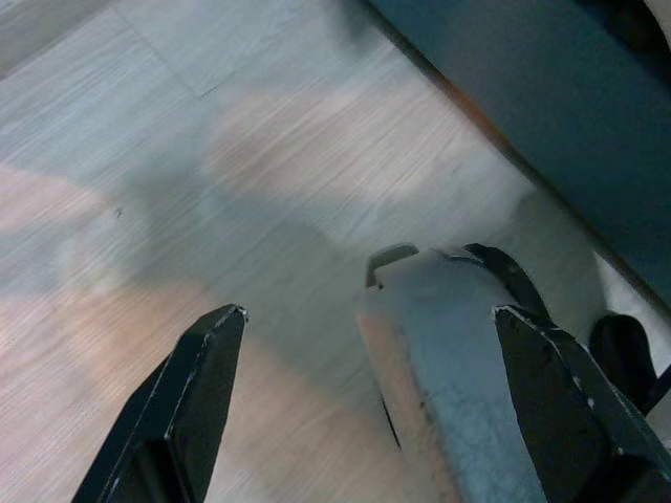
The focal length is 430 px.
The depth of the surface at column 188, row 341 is 83 mm.
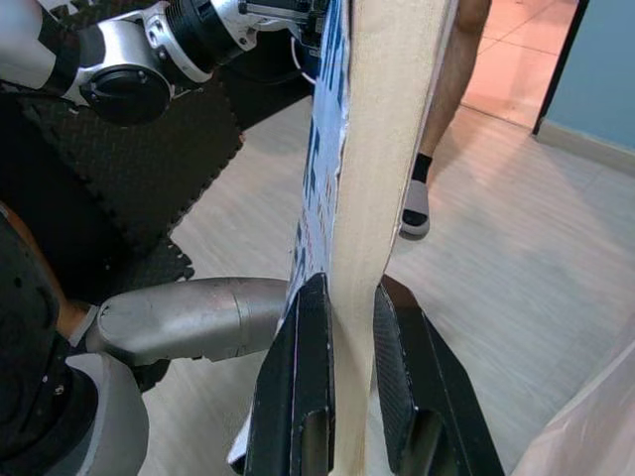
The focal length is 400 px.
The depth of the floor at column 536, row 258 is 1005 mm.
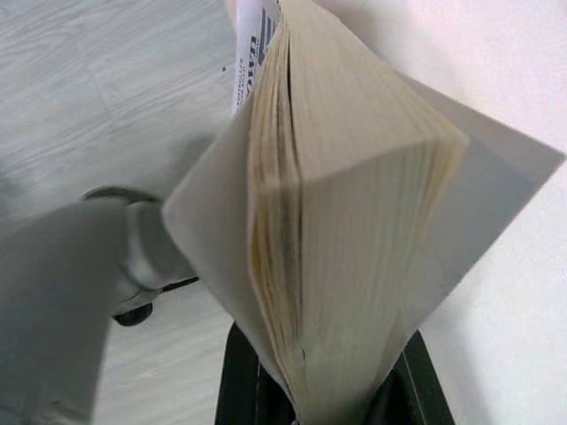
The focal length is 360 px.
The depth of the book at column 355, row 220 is 59 mm.
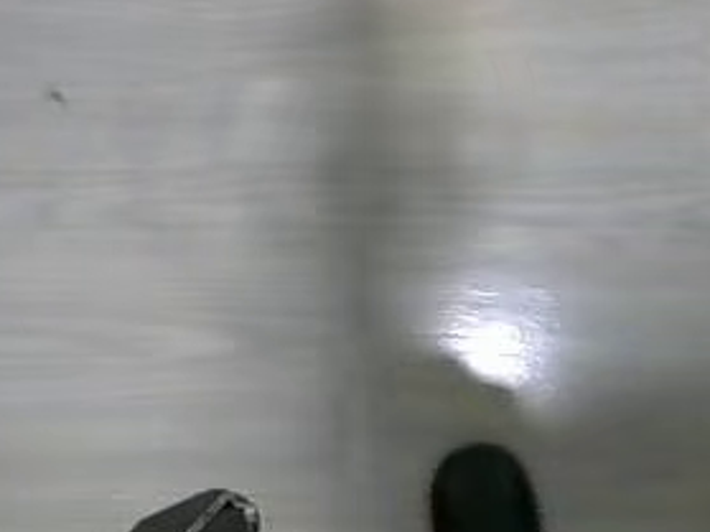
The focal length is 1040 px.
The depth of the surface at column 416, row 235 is 670 mm.
